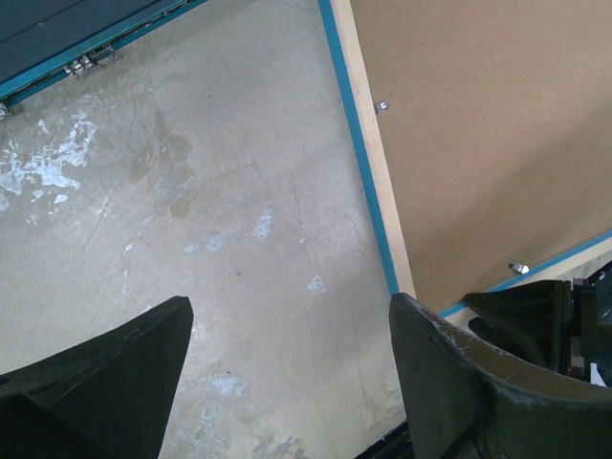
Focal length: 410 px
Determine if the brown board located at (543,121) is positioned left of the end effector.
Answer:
nope
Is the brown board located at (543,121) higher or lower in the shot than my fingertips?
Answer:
higher
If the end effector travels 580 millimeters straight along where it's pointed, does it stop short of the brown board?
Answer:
nope
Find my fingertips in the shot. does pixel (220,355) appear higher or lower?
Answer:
lower
